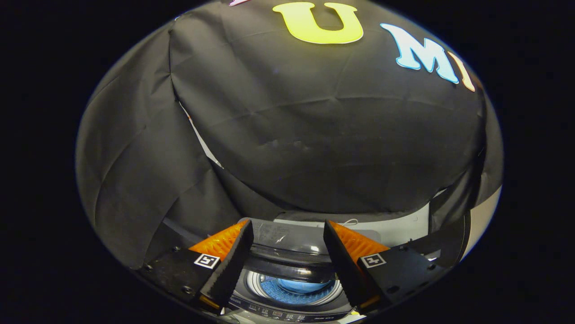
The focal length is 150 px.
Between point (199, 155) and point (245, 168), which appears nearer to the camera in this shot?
point (199, 155)

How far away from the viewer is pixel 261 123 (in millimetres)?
569

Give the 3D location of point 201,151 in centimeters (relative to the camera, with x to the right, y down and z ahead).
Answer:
(-40.4, -8.5, 57.0)

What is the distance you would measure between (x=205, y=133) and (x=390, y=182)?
936 millimetres

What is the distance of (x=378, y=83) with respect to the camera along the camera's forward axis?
394mm

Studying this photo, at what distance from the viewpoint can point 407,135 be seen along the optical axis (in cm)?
48.6

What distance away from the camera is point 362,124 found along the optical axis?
0.53 m

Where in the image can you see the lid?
(292, 238)

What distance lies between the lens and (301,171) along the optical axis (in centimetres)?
69.8

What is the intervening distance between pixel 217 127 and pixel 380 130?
68.7 centimetres

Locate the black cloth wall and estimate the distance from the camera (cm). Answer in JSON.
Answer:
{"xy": [314, 135], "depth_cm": 59.5}

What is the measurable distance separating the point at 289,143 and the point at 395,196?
68.5cm

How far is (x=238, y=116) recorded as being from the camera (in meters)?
0.53

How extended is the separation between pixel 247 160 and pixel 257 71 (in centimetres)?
45.2

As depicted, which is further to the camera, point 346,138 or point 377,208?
point 377,208

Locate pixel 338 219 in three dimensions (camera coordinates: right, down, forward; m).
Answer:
(0.284, 0.355, 0.799)

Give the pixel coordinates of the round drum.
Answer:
(296, 288)

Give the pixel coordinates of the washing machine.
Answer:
(292, 310)

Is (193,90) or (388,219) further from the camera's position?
(388,219)

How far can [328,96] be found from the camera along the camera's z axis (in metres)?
0.48

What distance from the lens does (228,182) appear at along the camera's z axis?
0.71 m
